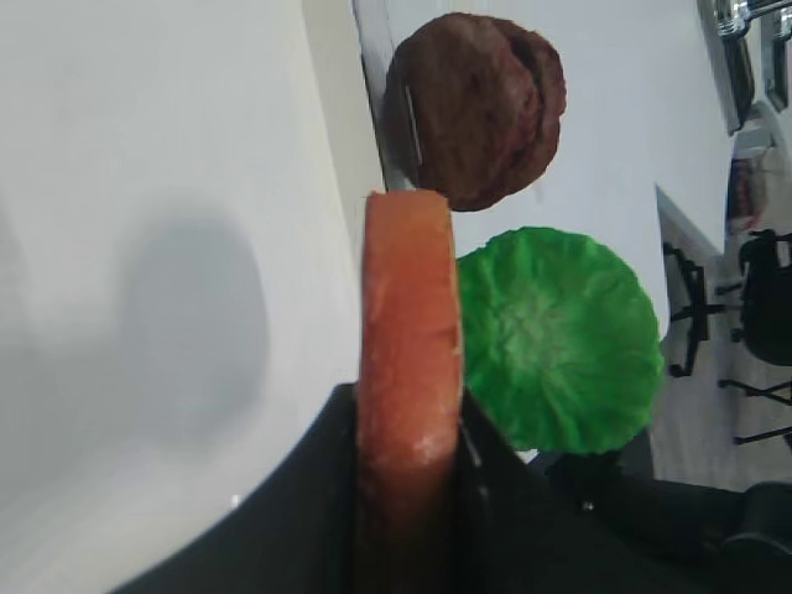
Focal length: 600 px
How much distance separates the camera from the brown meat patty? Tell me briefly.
The brown meat patty appears at a camera distance of 259 mm.
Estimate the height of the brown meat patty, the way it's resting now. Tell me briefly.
In this pose, the height of the brown meat patty is 95 mm.
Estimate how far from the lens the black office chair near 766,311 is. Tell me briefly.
The black office chair near 766,311 lies at roughly 2905 mm from the camera.
